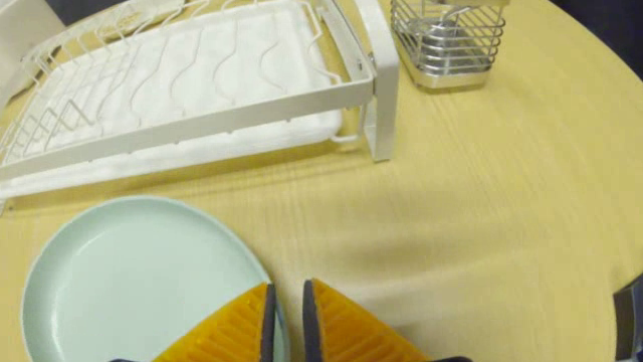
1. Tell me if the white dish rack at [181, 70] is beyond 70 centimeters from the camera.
No
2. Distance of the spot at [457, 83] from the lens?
Looks like 24 centimeters.
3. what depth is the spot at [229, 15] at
Somewhere near 36 centimeters.
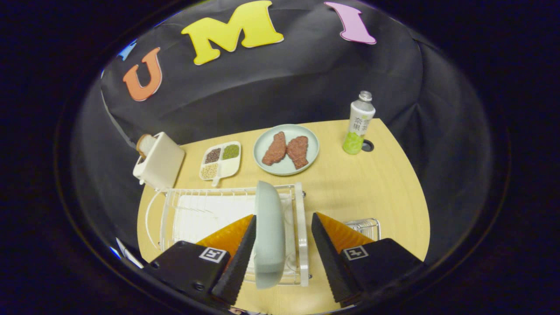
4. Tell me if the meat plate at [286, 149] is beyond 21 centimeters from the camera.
Yes
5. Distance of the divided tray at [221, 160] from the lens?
Looks like 46 centimeters.
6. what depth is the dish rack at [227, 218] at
Somewhere near 32 centimeters.
